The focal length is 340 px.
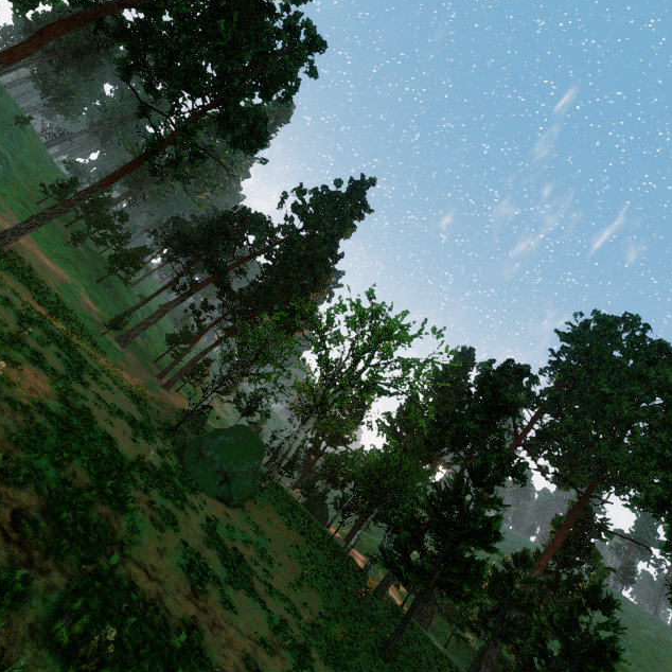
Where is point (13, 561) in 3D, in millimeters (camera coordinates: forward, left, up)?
(6913, 6589, -4597)

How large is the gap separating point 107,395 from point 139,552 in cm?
1262

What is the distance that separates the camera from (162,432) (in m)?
26.0

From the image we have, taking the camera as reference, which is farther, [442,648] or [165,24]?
[442,648]

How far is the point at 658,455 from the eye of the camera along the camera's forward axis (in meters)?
36.3

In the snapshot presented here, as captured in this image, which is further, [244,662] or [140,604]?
[244,662]

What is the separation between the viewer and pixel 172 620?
9.77 m

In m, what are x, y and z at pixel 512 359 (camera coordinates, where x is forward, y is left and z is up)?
(33.19, -17.22, -2.33)

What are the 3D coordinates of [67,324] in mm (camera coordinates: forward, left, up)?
(28418, 22588, 933)

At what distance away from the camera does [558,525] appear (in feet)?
140

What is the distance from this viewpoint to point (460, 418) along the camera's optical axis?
29419 millimetres

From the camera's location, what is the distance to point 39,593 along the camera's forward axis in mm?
6874

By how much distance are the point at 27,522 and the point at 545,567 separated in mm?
52682

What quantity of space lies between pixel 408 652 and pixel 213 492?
56.5ft

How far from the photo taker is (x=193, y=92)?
1219 inches

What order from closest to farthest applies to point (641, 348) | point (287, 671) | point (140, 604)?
point (140, 604)
point (287, 671)
point (641, 348)

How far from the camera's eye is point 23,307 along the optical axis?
20.8 m

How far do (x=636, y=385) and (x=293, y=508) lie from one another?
4328 cm

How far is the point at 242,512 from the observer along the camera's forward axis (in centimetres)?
2416

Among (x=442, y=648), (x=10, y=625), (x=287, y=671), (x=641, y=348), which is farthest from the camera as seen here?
(x=641, y=348)

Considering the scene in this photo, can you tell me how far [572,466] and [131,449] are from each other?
51.5m

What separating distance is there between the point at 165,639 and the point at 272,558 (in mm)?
14304

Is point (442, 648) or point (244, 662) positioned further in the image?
point (442, 648)
